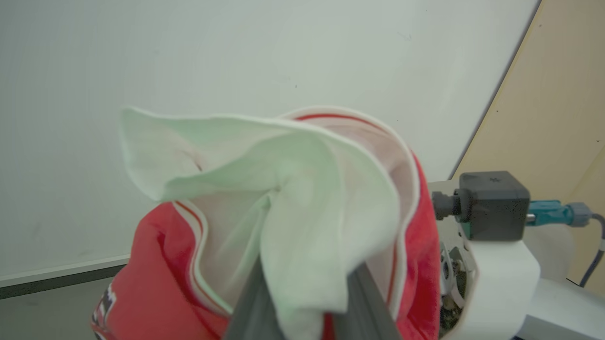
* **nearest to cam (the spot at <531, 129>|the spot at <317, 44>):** The spot at <317, 44>.
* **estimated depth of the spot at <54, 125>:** 45.0 cm.
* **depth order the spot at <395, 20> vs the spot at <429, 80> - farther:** The spot at <429, 80>.
